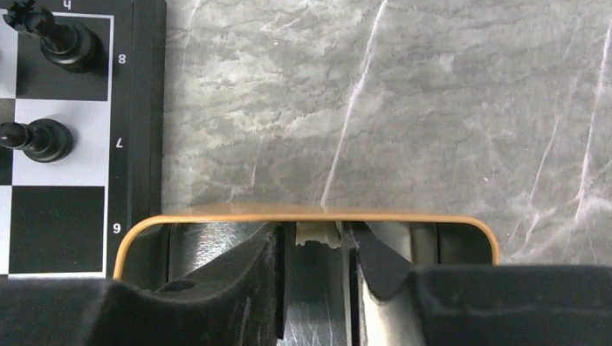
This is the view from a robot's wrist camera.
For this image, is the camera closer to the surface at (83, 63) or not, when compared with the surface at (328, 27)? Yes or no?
yes
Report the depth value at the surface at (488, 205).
It's about 0.168 m away.
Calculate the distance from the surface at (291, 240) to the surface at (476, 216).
They're about 0.091 m apart.
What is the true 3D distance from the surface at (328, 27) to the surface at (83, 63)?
Roughly 0.098 m in a straight line.
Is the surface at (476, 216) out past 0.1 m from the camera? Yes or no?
yes
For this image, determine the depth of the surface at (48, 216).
It's about 0.143 m away.
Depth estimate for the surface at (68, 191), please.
0.144 m from the camera.
